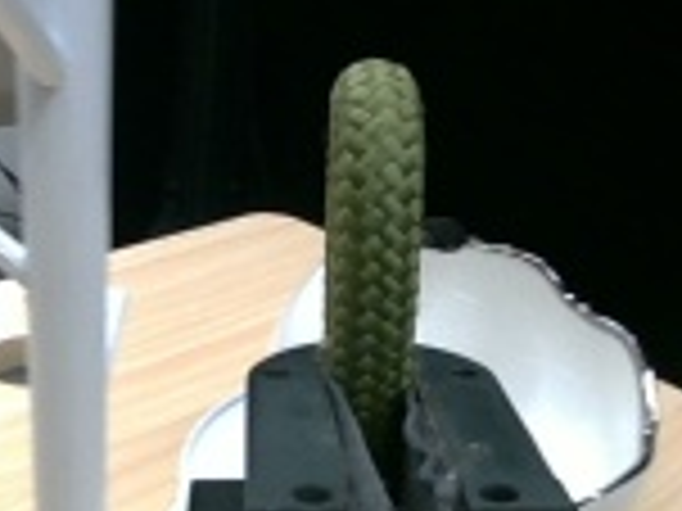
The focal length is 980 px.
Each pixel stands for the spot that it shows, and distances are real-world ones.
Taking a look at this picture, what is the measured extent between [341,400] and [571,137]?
3.579 feet

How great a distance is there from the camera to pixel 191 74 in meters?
1.407

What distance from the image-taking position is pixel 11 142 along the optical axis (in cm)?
180.7

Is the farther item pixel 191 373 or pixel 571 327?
pixel 191 373

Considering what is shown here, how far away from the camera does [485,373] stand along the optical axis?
0.108 m

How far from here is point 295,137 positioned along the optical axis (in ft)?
4.683

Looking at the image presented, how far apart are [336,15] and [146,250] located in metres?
0.803

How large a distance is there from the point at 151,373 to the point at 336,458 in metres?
0.397

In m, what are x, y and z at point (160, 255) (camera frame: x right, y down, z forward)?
(-0.111, 0.001, 0.596)

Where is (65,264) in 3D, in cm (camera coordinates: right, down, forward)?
(-6.5, 0.2, 23.0)

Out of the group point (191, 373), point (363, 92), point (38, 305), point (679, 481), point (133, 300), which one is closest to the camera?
point (363, 92)

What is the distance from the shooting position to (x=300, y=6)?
1367mm

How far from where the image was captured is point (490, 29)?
118.7 cm

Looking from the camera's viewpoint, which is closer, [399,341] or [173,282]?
[399,341]

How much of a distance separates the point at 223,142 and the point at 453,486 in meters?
1.394

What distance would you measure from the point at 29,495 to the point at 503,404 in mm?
318

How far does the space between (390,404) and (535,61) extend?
43.34 inches

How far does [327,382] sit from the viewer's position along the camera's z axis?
0.334ft

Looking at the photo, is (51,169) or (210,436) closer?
(51,169)

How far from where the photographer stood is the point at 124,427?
42.2cm

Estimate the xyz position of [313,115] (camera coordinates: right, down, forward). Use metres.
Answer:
(-0.040, -0.192, 1.396)

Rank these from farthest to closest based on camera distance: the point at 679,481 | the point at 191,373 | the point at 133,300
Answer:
the point at 133,300 → the point at 191,373 → the point at 679,481

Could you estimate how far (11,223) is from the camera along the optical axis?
2.025 metres
